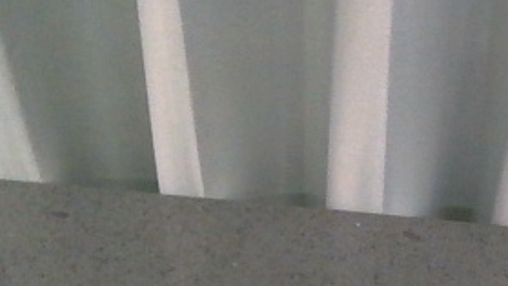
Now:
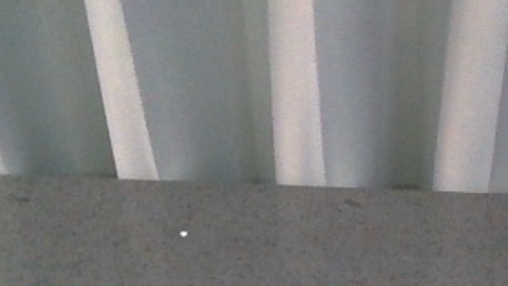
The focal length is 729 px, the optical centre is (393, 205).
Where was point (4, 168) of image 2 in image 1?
[39, 176]
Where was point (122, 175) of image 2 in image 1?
[165, 191]
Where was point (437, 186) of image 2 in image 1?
[499, 220]
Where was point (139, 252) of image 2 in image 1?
[188, 284]
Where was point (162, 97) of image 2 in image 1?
[215, 112]
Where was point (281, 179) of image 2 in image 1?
[334, 203]
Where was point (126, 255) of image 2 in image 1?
out of view
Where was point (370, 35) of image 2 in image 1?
[445, 59]
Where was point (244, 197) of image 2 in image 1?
[297, 222]
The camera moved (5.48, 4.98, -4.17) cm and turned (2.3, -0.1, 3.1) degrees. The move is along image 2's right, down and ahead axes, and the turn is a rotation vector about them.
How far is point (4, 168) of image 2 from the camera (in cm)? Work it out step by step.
In image 1: (39, 176)
Lens distortion: small
With the camera's turn undone = (39, 176) rotated by (-2.3, 0.1, -3.1) degrees = (40, 224)
Parallax in y = 224 - 168 = 56 px
Pixels from centre = 224 - 205 = 19 px
Depth = (focal length * move down - pixels from centre * move ahead) / parallax = (729 * 4.98 - 19 * (-4.17)) / 56 = (3630.42 - (-79.23)) / 56 = 3709.65 / 56 = 66.2 cm
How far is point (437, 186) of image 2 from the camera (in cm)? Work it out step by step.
In image 1: (499, 220)
Lens distortion: small
With the camera's turn undone = (499, 220) rotated by (-2.3, 0.1, -3.1) degrees = (502, 244)
Parallax in x = 502 - 437 = 65 px
Pixels from centre = 502 - 393 = 109 px
Depth = (focal length * move right - pixels from centre * move ahead) / parallax = (729 * 5.48 - 109 * (-4.17)) / 65 = (3994.92 - (-454.53)) / 65 = 4449.45 / 65 = 68.5 cm
